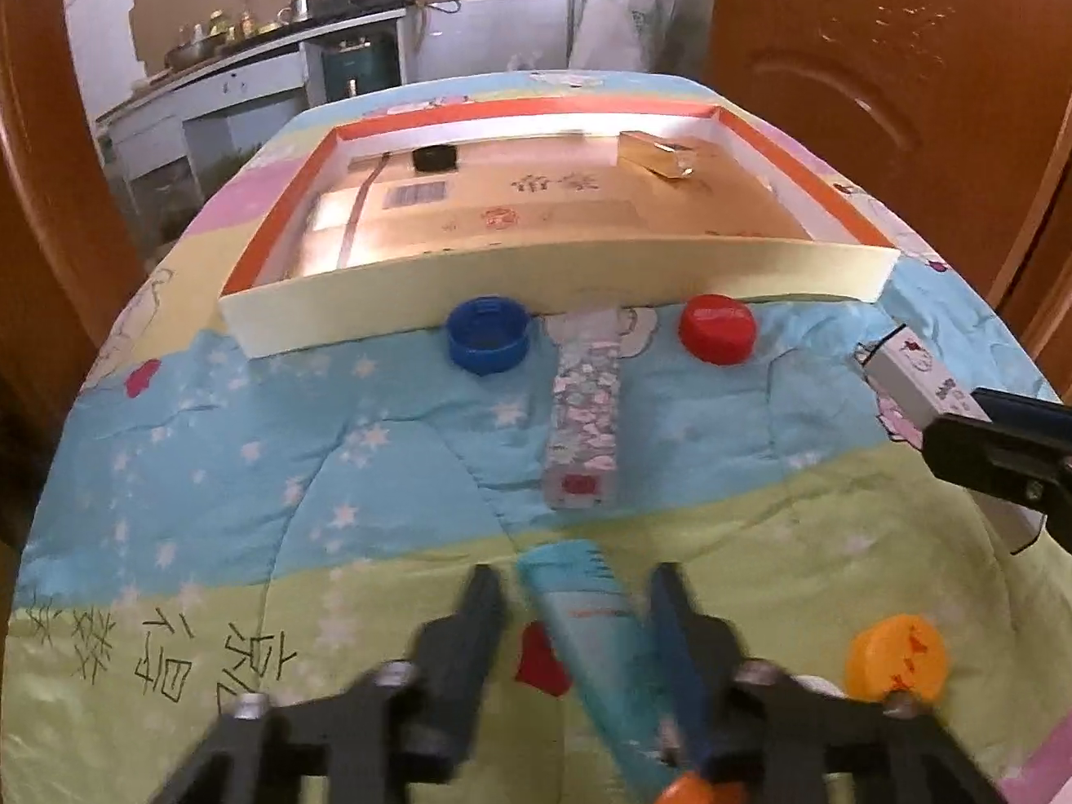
true width of the blue cap:
0.029 m
sensor-to-blue cap distance:
0.174 m
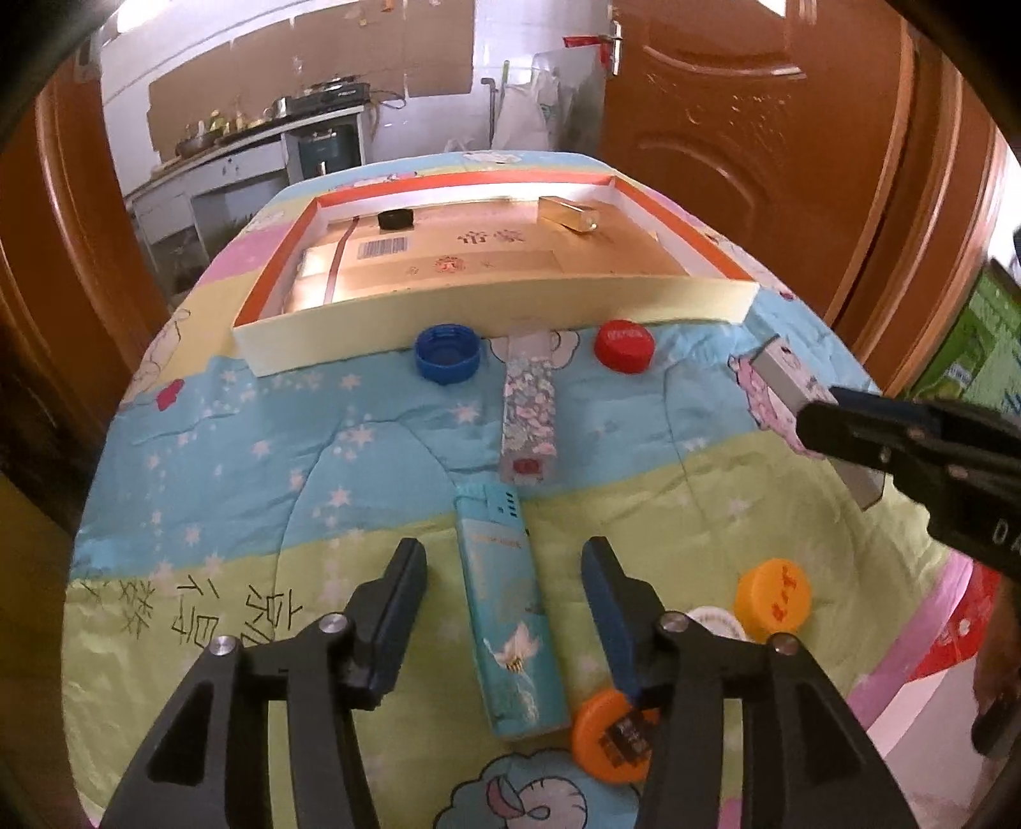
sensor-to-teal lighter distance:
0.096 m
